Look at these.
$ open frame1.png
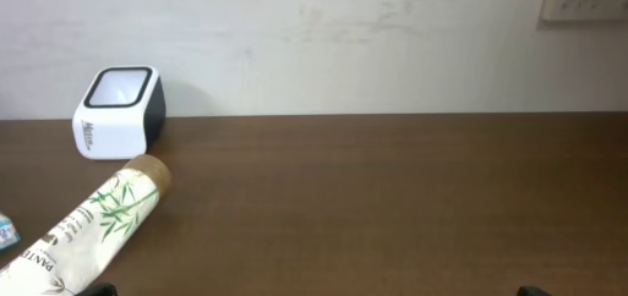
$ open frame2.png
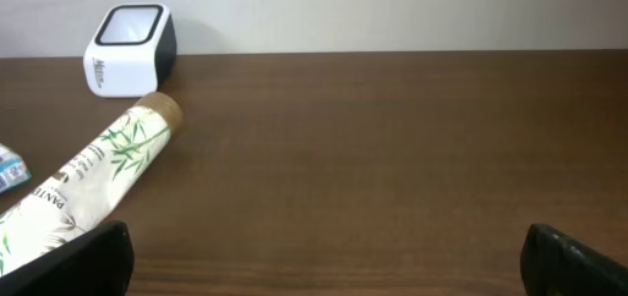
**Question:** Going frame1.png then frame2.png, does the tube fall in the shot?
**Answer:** No

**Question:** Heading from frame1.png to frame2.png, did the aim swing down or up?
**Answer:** Down

